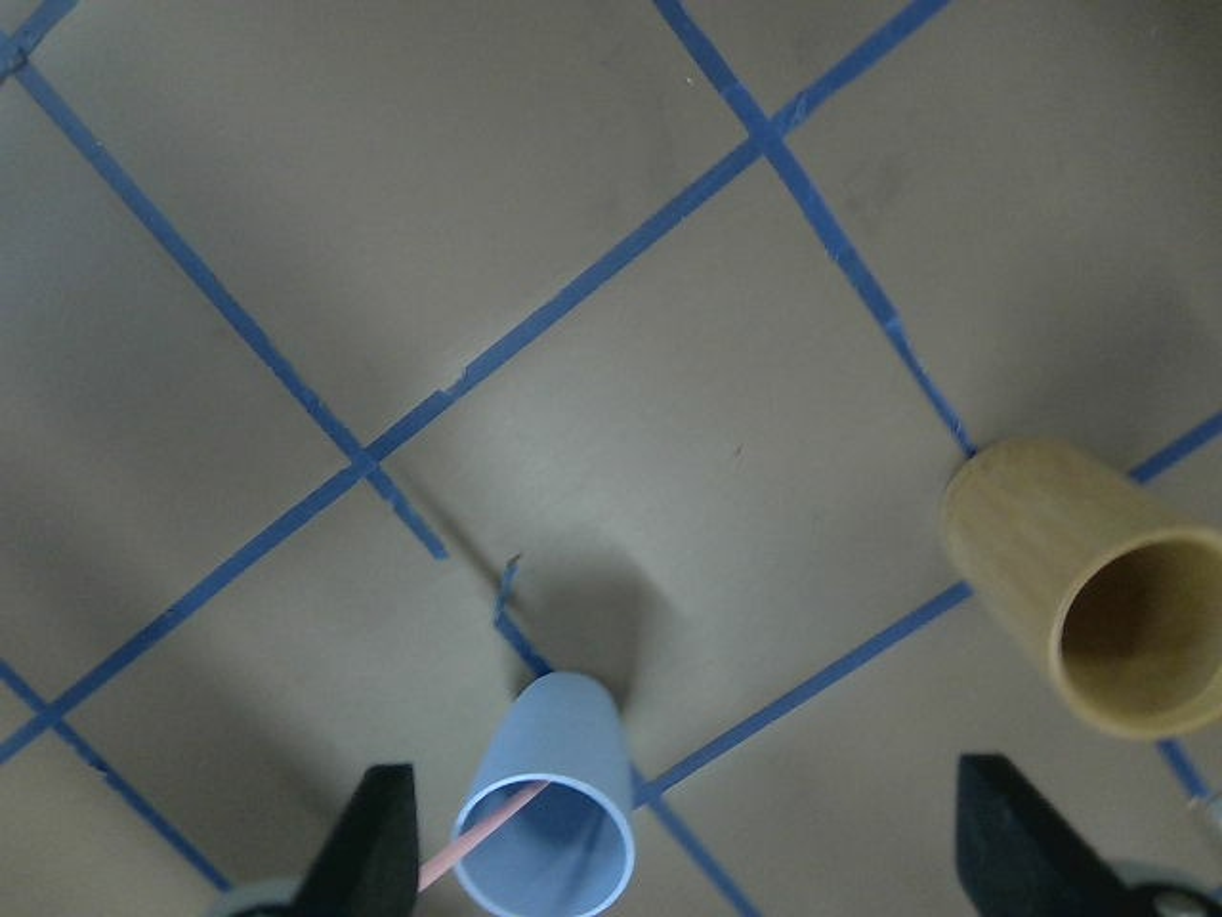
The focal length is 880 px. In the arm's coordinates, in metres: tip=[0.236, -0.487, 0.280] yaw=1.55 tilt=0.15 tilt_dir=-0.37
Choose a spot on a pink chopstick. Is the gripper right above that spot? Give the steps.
Pink chopstick: at (482, 831)
Spot straight below the gripper: (670, 441)
Error right in the picture ~ -0.082 m
Error up in the picture ~ -0.151 m
Picture right, in the arm's axes = (cos(yaw), sin(yaw)) = (cos(1.55), sin(1.55)) = (0.021, 1.000)
Picture up, in the arm's axes = (-sin(yaw), cos(yaw)) = (-1.000, 0.021)
Move = error right * picture right + error up * picture up = -0.082 * (0.021, 1.000) + (-0.151) * (-1.000, 0.021) = (0.149, -0.085) m
Target = tip + move = (0.236, -0.487) + (0.149, -0.085) = (0.385, -0.572) m
Distance to move = sqrt(0.149**2 + (-0.085)**2) = 0.172 m
Lined up (within 0.02 m)? 0.172 >= 0.02, so no
